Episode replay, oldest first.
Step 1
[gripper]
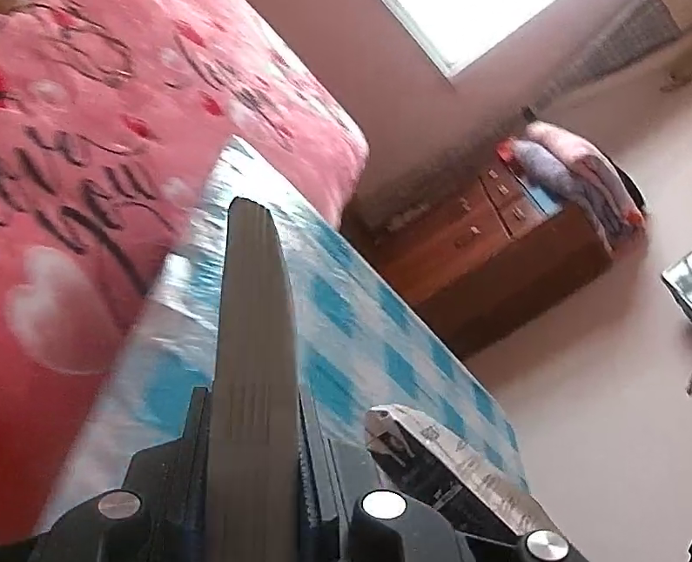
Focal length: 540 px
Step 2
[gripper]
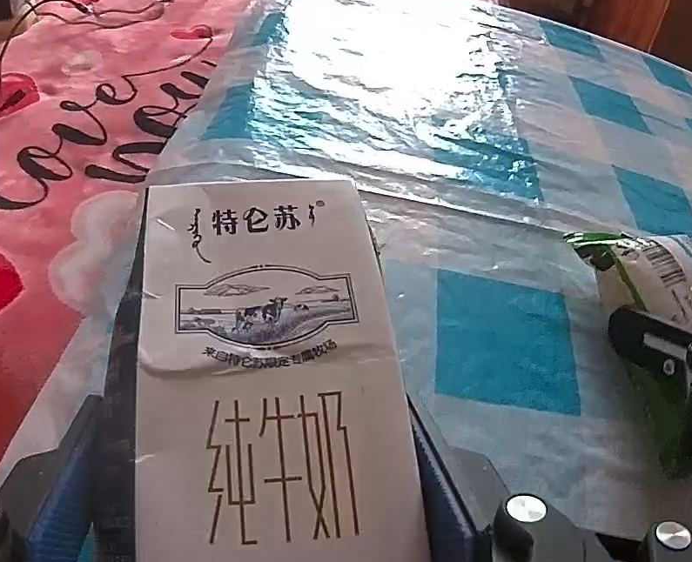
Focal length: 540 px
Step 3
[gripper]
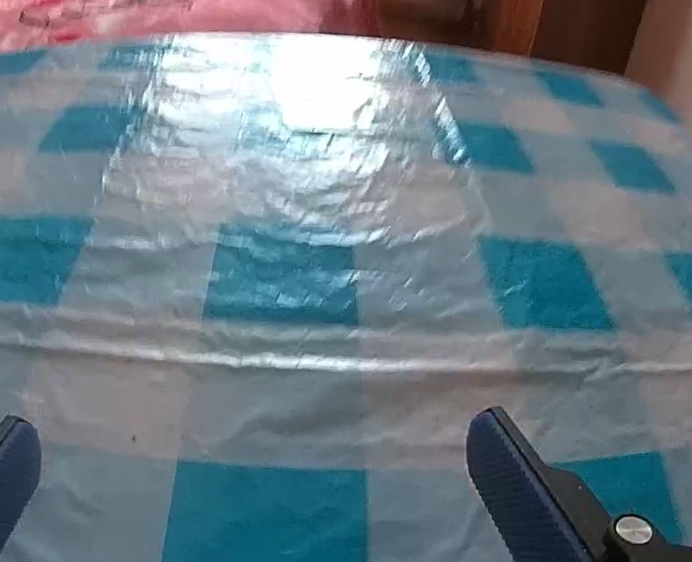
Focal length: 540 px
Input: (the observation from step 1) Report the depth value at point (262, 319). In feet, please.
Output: I'd say 0.3 feet.
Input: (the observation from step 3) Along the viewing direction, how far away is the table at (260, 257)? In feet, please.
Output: Estimated at 0.7 feet.
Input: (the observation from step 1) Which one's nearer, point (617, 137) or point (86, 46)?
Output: That would be point (86, 46).
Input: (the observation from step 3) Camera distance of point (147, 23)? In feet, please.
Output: About 2.1 feet.
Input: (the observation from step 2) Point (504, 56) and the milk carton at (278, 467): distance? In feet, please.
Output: That's roughly 1.2 feet.
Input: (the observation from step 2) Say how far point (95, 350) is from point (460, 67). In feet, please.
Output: My estimate is 0.9 feet.
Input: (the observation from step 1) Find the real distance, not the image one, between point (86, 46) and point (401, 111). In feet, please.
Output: I get 7.4 feet.
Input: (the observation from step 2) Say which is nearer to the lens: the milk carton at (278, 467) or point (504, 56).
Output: It looks like the milk carton at (278, 467) is nearer.
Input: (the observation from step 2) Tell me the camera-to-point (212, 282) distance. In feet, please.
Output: 0.4 feet from the camera.
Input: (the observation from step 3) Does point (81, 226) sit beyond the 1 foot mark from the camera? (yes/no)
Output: No
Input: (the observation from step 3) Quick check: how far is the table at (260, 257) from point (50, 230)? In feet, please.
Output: Roughly 0.3 feet.
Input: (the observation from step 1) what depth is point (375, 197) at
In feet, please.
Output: Somewhere near 9.4 feet.
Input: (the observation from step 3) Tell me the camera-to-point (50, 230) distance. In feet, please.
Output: I'd say 0.7 feet.
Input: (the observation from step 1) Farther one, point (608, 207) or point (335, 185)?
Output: Point (608, 207) is further.
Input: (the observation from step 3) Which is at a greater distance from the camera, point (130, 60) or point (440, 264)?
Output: It's point (130, 60).
